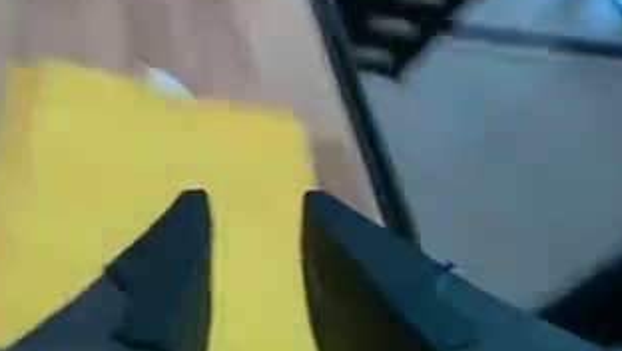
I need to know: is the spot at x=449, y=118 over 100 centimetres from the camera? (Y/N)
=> Y
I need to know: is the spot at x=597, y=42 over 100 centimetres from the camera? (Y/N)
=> Y
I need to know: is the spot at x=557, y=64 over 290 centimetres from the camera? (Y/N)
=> N
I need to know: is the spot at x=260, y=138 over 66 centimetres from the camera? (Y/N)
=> N
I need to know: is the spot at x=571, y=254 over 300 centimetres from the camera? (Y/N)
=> N
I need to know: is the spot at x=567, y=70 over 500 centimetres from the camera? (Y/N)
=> N
